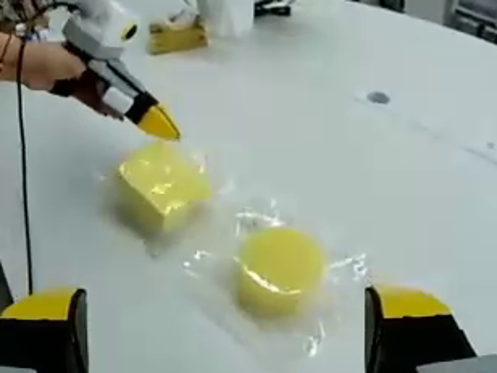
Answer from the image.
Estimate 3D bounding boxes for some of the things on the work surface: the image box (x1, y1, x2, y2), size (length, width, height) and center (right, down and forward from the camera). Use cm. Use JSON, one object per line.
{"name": "yellow round sponge", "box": [237, 228, 326, 316], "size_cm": [7.1, 6.6, 3.9], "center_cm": [3.0, 8.1, 29.6]}
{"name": "yellow square sponge", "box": [118, 142, 210, 236], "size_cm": [10.6, 8.6, 4.1], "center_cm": [-9.7, 1.0, 37.6]}

